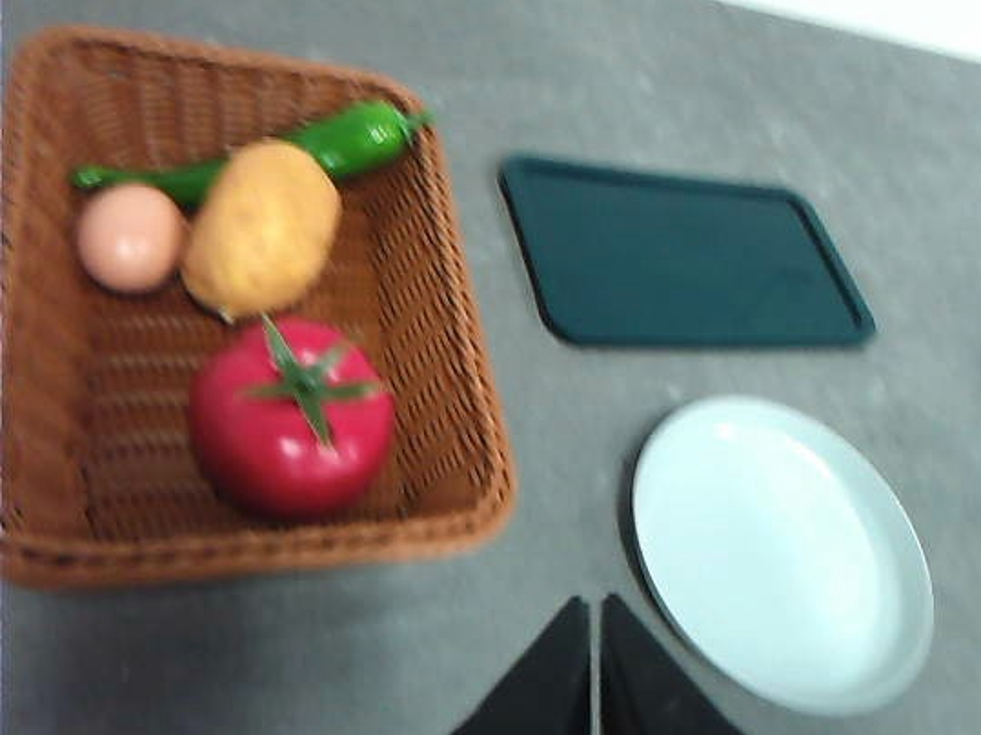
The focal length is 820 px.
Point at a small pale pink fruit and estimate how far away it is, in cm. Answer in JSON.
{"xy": [128, 235], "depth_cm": 36.5}
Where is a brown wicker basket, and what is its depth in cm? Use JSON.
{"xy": [465, 402], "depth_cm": 37.9}
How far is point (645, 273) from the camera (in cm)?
55.6
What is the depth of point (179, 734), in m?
0.312
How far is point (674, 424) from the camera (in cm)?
47.7
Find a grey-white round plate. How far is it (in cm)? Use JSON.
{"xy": [783, 550], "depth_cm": 47.0}
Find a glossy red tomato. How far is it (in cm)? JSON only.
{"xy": [293, 422], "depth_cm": 31.6}
